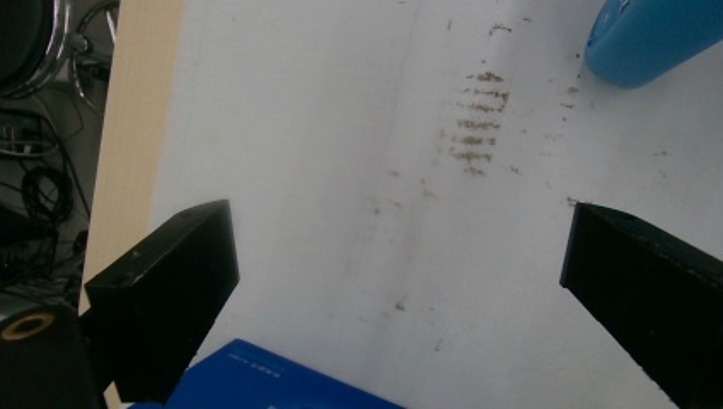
What's the range from the camera to the surface at (x=86, y=138)?
Options: 339 mm | 1202 mm | 517 mm | 789 mm
1202 mm
What's the distance from my viewpoint to the surface at (x=227, y=111)?
Options: 314 mm | 184 mm
314 mm
How do the surface at (x=647, y=155) and the surface at (x=154, y=357) compare, which is closer to the camera?
Options: the surface at (x=647, y=155) | the surface at (x=154, y=357)
the surface at (x=154, y=357)
